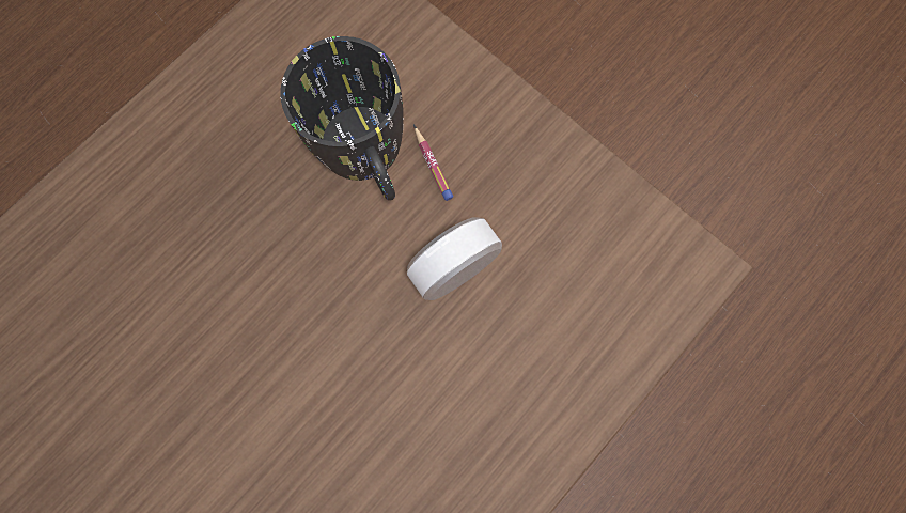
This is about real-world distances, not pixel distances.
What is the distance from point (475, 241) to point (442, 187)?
105 millimeters

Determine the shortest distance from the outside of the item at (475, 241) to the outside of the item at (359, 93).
57 millimeters

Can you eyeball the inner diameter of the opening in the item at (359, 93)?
92 millimeters

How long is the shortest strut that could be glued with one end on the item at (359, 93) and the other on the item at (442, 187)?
14 millimeters

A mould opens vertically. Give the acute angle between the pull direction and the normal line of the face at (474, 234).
31 degrees

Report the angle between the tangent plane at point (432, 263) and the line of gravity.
59 degrees

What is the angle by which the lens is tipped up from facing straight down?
12 degrees

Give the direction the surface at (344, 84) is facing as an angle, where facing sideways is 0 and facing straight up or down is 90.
6 degrees

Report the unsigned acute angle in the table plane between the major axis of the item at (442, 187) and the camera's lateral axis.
65 degrees

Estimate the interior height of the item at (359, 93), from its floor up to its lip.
107 millimeters

